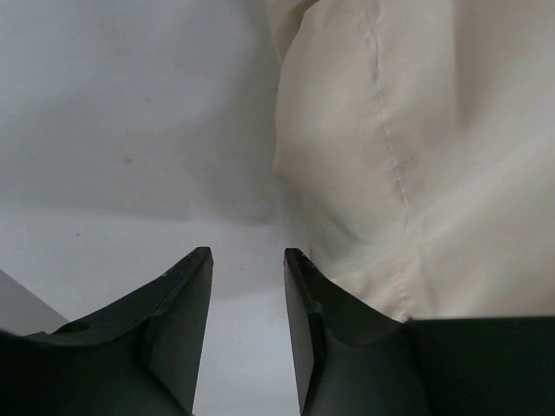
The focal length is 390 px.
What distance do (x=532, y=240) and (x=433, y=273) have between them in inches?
1.65

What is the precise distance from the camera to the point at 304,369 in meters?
0.082

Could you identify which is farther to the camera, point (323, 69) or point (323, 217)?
point (323, 217)

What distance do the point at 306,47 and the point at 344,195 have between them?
56 millimetres

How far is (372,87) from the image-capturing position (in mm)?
123

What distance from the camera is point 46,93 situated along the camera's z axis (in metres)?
0.123

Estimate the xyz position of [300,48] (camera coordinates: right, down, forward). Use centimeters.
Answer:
(0.7, -4.7, 11.3)

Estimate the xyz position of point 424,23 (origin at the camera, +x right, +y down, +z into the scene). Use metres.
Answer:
(0.042, -0.052, 0.110)

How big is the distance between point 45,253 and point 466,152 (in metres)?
0.186

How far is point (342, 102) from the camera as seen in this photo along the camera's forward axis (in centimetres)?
12.4

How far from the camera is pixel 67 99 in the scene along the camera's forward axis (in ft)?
0.408

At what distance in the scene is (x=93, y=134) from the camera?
0.438ft

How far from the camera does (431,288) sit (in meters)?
0.187

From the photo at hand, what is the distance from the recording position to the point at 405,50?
0.116 meters

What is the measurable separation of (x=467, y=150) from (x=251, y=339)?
6.22 inches

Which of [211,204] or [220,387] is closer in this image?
[211,204]

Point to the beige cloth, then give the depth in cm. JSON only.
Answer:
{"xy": [424, 149], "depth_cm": 13.7}

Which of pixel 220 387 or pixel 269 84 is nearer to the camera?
pixel 269 84
